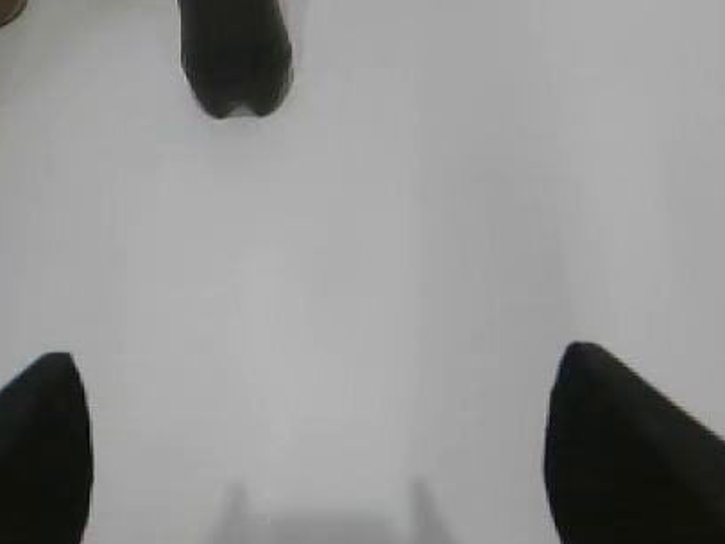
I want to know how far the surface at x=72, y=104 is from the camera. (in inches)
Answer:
19.7 inches
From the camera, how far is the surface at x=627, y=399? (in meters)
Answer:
0.101 meters
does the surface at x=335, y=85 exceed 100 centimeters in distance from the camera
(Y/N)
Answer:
N
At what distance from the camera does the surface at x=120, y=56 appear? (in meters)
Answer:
0.524 meters
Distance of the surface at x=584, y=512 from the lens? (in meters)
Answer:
0.109 meters
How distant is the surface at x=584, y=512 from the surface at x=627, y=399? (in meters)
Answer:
0.017 meters
